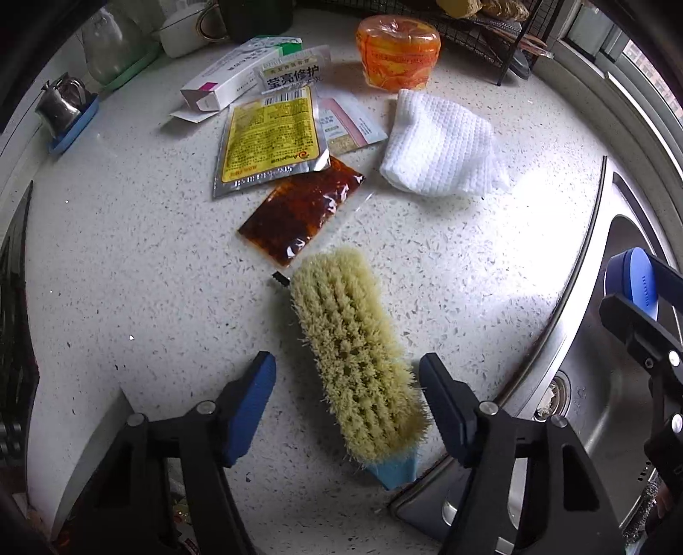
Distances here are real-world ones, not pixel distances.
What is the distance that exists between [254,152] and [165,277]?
0.306ft

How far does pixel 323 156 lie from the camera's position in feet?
0.451

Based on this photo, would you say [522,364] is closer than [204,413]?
No

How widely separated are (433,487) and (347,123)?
0.721ft

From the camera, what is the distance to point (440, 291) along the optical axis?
0.127 metres

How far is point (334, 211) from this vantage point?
0.441 ft

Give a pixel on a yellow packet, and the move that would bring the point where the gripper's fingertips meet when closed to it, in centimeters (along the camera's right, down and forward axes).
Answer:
(269,143), offset (-4.6, -12.4, 1.1)

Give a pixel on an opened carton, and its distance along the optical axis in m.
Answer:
(239, 73), 0.142 m

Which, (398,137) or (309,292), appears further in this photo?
(398,137)

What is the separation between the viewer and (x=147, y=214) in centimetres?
14.1

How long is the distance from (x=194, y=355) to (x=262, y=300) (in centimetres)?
4.9

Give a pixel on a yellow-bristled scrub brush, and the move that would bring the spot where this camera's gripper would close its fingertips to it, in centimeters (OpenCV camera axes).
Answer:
[354, 354], offset (0.4, -1.0, -3.5)

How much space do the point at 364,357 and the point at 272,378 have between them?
0.145ft

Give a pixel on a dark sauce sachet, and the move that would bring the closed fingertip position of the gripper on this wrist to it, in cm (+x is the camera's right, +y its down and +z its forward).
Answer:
(301, 211), offset (-2.2, -7.4, 0.3)

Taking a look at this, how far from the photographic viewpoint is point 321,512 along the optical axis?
0.330 feet

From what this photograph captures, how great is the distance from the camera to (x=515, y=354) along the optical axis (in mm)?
119

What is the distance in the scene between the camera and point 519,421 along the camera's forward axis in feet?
0.213

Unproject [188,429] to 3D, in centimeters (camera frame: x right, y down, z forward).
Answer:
(-4.7, 4.3, 6.0)

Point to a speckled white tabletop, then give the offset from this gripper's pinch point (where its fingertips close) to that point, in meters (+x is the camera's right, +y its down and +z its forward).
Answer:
[128, 265], offset (-0.144, -0.049, 0.002)

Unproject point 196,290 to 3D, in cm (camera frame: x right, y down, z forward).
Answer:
(-8.1, 0.2, 12.8)

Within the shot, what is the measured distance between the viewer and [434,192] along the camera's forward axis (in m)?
0.130

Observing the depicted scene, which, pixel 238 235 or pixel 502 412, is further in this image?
pixel 238 235
